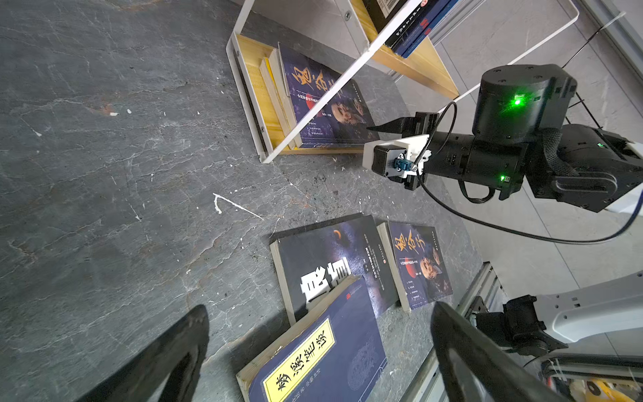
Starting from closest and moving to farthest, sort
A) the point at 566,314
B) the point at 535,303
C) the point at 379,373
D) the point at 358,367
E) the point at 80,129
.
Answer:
1. the point at 80,129
2. the point at 358,367
3. the point at 379,373
4. the point at 566,314
5. the point at 535,303

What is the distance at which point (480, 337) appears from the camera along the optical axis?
70mm

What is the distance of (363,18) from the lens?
0.684ft

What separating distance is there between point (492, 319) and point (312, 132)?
0.543 m

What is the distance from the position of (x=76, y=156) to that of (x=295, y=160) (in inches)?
9.80

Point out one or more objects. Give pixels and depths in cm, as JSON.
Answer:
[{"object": "shelved portrait book", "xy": [346, 113], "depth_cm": 38.3}]

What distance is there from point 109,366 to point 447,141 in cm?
39.0

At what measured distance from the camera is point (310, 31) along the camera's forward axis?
1.819 feet

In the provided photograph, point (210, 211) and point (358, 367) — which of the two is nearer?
point (210, 211)

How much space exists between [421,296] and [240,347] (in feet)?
1.055

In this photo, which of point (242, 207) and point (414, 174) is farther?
point (414, 174)

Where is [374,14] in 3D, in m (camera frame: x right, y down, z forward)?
(0.052, -0.161, 0.217)

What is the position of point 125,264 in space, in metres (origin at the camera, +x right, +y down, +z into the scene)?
(-0.172, 0.060, 0.198)

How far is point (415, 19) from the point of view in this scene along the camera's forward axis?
204mm

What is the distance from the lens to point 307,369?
0.768ft

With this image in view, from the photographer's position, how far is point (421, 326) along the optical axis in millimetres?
412

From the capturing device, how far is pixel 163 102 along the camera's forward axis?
0.273m

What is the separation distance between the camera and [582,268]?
0.611 meters
